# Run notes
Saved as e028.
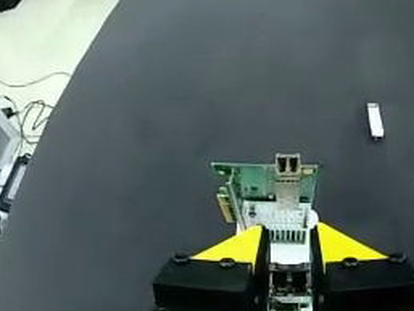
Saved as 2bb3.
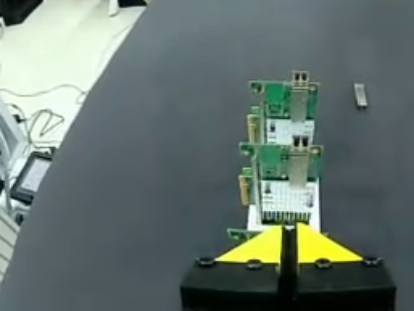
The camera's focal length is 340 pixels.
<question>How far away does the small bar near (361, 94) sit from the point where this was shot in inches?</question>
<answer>Approximately 18.5 in</answer>
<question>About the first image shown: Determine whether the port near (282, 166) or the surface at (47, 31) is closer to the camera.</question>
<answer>The port near (282, 166)</answer>
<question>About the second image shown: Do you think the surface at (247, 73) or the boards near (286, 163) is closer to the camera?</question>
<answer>The boards near (286, 163)</answer>
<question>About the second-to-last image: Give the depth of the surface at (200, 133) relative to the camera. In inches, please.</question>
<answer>Approximately 16.3 in</answer>
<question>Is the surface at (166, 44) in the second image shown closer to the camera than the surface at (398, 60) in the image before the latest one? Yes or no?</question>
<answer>No</answer>
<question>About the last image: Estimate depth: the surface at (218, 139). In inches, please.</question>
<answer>Approximately 18.4 in</answer>
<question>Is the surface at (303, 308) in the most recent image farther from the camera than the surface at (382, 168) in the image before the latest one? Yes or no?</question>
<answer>No</answer>
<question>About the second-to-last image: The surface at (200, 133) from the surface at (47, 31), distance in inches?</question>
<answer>Approximately 90.2 in</answer>
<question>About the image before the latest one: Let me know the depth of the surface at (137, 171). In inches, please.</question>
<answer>Approximately 15.8 in</answer>
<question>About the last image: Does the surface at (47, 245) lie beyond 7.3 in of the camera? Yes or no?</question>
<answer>Yes</answer>
